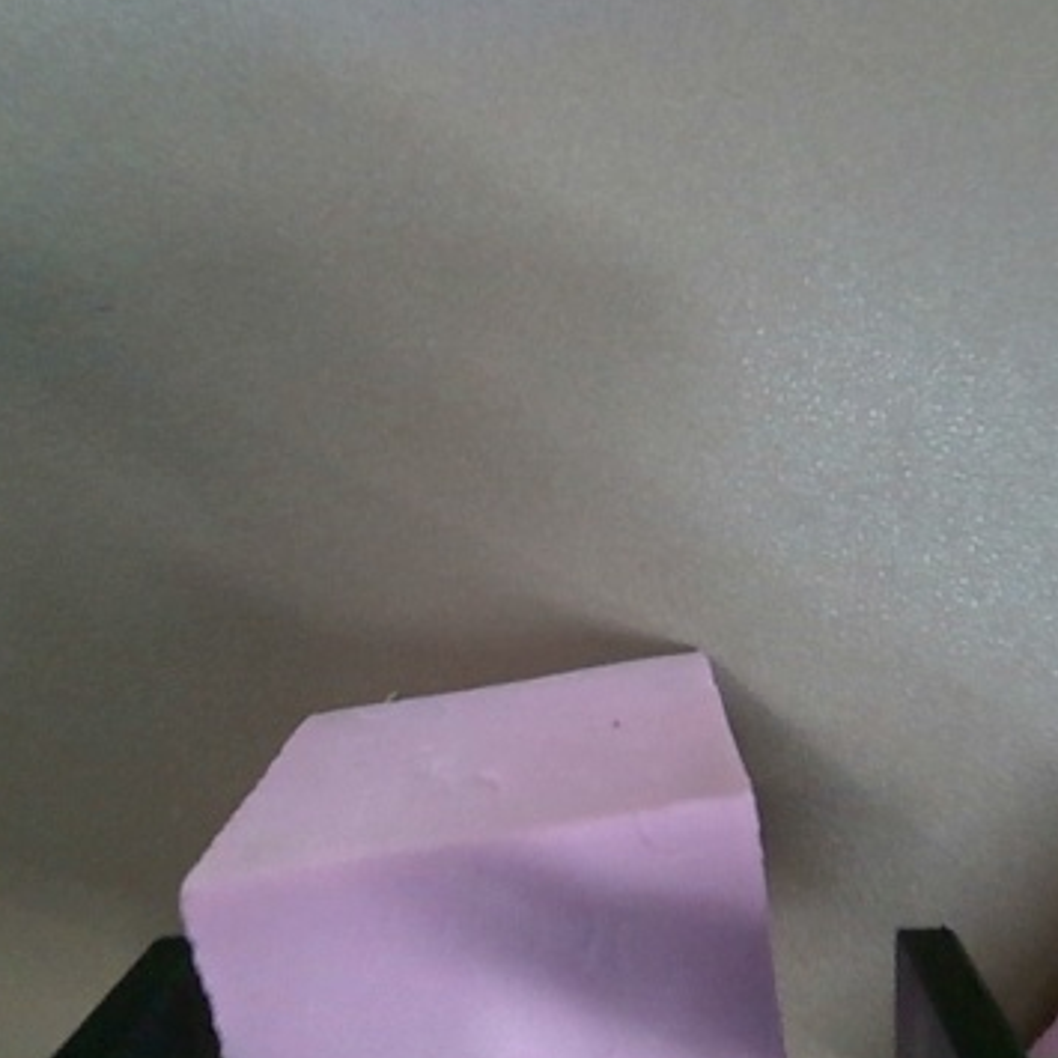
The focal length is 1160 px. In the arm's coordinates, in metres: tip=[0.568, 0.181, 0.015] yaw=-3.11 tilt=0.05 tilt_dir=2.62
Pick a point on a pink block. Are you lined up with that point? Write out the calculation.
Pink block: pixel (514, 976)
Going straight down, the gripper lands at: (560, 948)
Error right in the image ≈ -0.004 m
Error up in the image ≈ 0.019 m (as if seen from straight overhead; perspective puts the point's pixel below the landing spot)
Image right, in the arm's axes = (cos(yaw), sin(yaw)) = (cos(-3.11), sin(-3.11)) = (-1.000, -0.032)
Image up, in the arm's axes = (-sin(yaw), cos(yaw)) = (0.032, -1.000)
Move = error right · image right + error up · image up = -0.004 · (-1.000, -0.032) + 0.019 · (0.032, -1.000) = (0.005, -0.019) m
New position = tip + move = (0.568, 0.181) + (0.005, -0.019) = (0.573, 0.162) m
Distance to move = √(0.005² + (-0.019)²) = 0.01965 m
Lined up (within 0.02 m)? 0.01965 < 0.02, so yes
